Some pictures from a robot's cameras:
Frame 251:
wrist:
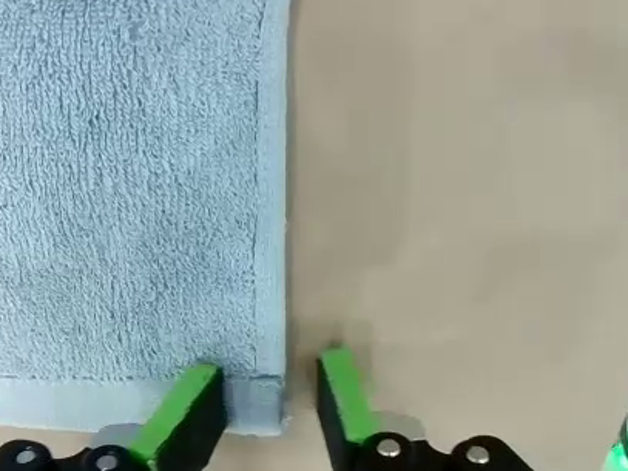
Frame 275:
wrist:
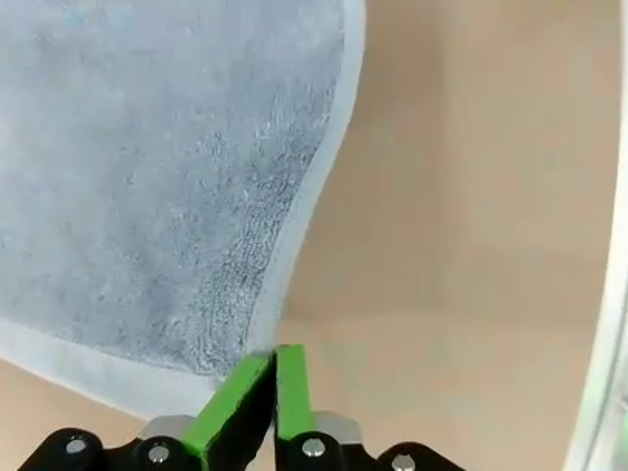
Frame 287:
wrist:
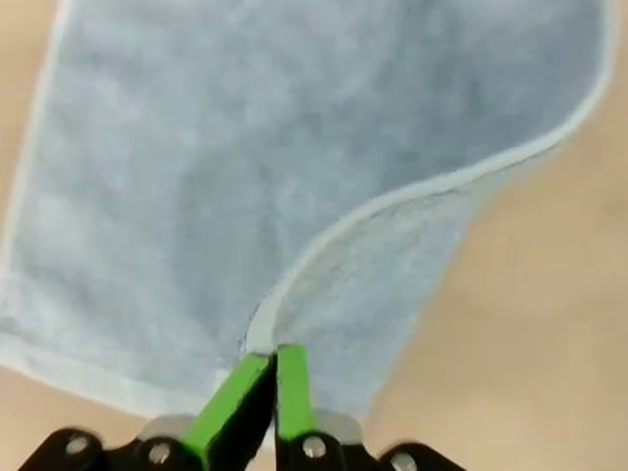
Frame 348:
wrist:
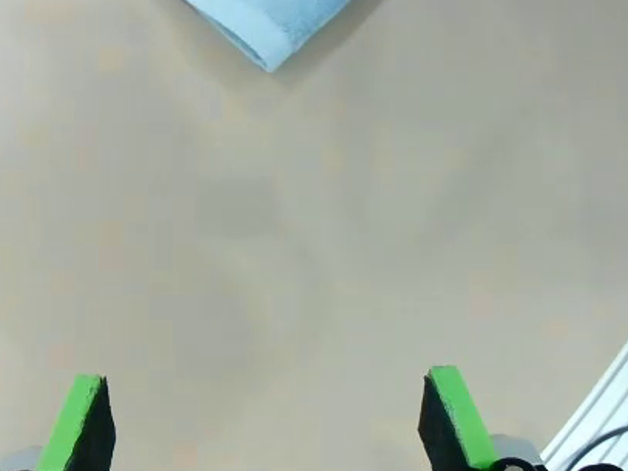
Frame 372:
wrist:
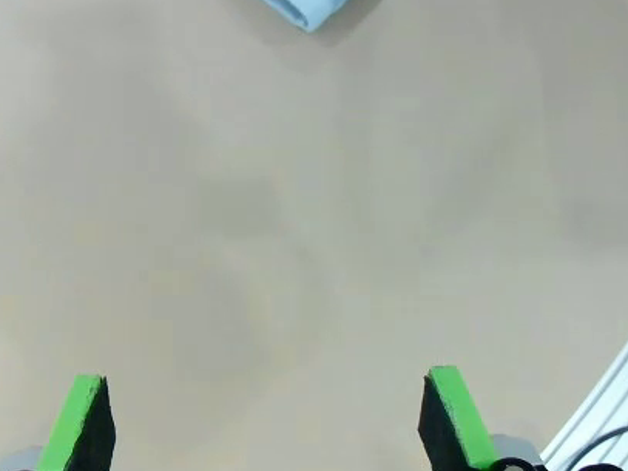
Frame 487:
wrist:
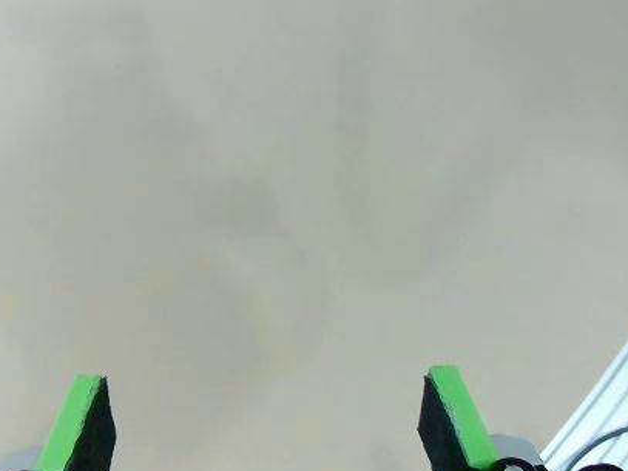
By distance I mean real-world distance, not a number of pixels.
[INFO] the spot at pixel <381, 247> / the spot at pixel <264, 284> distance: 7.2 centimeters
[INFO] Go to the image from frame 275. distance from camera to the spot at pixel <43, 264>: 24.9 centimeters
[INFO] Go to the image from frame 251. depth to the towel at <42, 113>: 12.2 centimeters
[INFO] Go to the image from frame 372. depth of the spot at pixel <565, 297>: 34.1 centimeters
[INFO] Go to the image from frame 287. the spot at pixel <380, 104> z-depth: 25.9 centimeters
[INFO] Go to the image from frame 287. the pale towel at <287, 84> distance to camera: 25.5 centimeters
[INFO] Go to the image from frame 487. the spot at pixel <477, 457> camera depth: 10.3 centimeters
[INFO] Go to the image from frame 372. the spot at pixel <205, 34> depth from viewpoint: 31.5 centimeters
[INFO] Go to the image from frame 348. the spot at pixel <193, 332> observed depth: 31.9 centimeters
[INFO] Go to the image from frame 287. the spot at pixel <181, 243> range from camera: 25.6 centimeters
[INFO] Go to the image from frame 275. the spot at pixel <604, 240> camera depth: 25.6 centimeters
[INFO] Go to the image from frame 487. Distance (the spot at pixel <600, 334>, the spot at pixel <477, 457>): 29.3 centimeters
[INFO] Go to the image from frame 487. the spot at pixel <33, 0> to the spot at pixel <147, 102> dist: 10.8 centimeters
